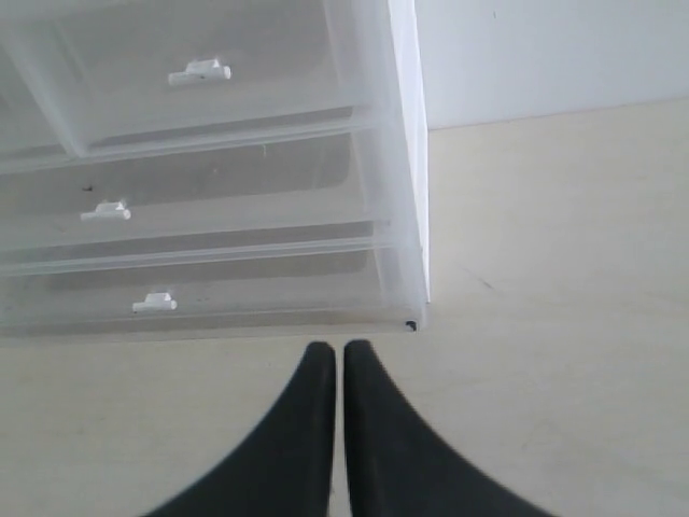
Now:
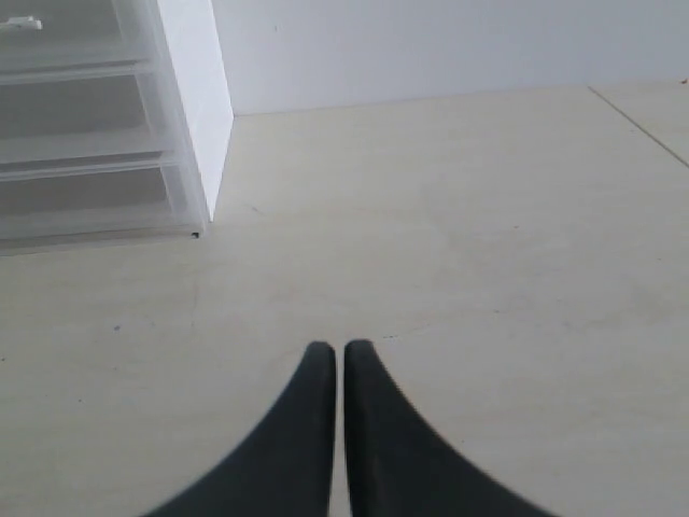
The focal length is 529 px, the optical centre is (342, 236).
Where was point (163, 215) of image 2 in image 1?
[368, 296]
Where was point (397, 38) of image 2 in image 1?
[667, 14]
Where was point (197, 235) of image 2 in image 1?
[414, 325]
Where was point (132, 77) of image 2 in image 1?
[348, 134]
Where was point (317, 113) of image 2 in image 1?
[537, 123]
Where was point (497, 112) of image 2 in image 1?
out of view
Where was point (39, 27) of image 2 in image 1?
[228, 76]
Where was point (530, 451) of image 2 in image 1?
out of view
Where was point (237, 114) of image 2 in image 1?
[430, 128]
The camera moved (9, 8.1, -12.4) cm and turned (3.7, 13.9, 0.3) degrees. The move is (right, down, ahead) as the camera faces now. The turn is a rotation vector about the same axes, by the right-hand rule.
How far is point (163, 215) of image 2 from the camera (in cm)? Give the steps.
Same point in image 1: (368, 296)
Lens distortion: small
Corrected for the turn = (368, 296) rotated by (-3.7, -13.9, -0.3) degrees = (238, 333)
Shift in y = 333 − 215 = 118 px
Pixels from centre = 333 − 236 = 97 px
Depth = (focal length × move down − pixels from centre × move ahead) ÷ shift = (529 × 8.1 − 97 × (-12.4)) ÷ 118 = (4284.9 − (-1202.8)) ÷ 118 = 5487.7 ÷ 118 = 46.5 cm
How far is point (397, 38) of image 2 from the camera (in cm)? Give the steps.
Same point in image 1: (667, 14)
Lens distortion: small
Corrected for the turn = (667, 14) rotated by (-3.7, -13.9, -0.3) degrees = (504, 73)
Shift in x = 504 − 397 = 107 px
Pixels from centre = 504 − 342 = 162 px
Depth = (focal length × move right − pixels from centre × move ahead) ÷ shift = (529 × 9 − 162 × (-12.4)) ÷ 107 = (4761 − (-2008.8)) ÷ 107 = 6769.8 ÷ 107 = 63.3 cm
